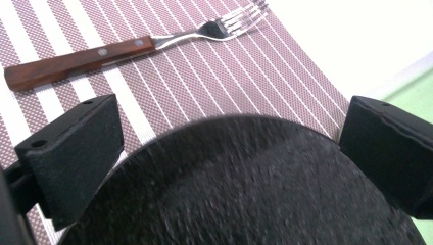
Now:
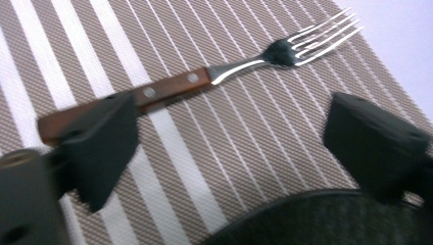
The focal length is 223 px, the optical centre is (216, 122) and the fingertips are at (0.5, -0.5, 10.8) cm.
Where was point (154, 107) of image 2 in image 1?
[108, 67]
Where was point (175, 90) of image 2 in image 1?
[124, 51]
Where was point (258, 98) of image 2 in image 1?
[194, 61]
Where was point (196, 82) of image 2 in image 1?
[142, 45]
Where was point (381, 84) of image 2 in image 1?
[293, 53]
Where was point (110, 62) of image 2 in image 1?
[70, 27]
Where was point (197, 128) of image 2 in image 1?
[143, 82]
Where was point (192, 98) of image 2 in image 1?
[139, 61]
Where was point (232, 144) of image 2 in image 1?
[171, 94]
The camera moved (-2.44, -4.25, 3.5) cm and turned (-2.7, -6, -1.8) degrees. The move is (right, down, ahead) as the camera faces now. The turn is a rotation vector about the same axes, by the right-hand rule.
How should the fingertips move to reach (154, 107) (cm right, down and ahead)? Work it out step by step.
In image 1: (108, 67)
Lens distortion: small
Corrected for the turn = (108, 67) rotated by (2.7, 6, 1.8) degrees = (136, 55)
Disparity in y = 55 − 107 = -52 px
Pixels from centre = 55 − 122 = -67 px
Depth = (focal length × move down − pixels from centre × move ahead) / disparity = (223 × (-4.25) − (-67) × 3.5) / (-52) = (-947.75 − (-234.5)) / (-52) = -713.25 / (-52) = 13.7 cm
Right of the camera = (x − centre x) × depth / focal length = (154 − 216) × 13.7 / 223 = -3.8 cm
Down from the camera = (y − centre y) × depth / focal length = (107 − 122) × 13.7 / 223 = -0.9 cm
Offset = (right, down, depth) − fingertips = (-3.8, -0.9, 13.7) − (0.5, -0.5, 10.8) = (-4.3, -0.4, 2.9) cm
Is that point where the fingertips would close? no
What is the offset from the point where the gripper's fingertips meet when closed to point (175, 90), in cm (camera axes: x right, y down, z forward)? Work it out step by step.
In image 1: (124, 51)
Lens distortion: small
Corrected for the turn = (124, 51) rotated by (2.7, 6, 1.8) degrees = (151, 40)
Disparity in y = 40 − 90 = -50 px
Pixels from centre = 40 − 122 = -82 px
Depth = (focal length × move down − pixels from centre × move ahead) / disparity = (223 × (-4.25) − (-82) × 3.5) / (-50) = (-947.75 − (-287)) / (-50) = -660.75 / (-50) = 13.2 cm
Right of the camera = (x − centre x) × depth / focal length = (175 − 216) × 13.2 / 223 = -2.4 cm
Down from the camera = (y − centre y) × depth / focal length = (90 − 122) × 13.2 / 223 = -1.9 cm
Offset = (right, down, depth) − fingertips = (-2.4, -1.9, 13.2) − (0.5, -0.5, 10.8) = (-2.9, -1.4, 2.4) cm
Is that point where the fingertips would close? no
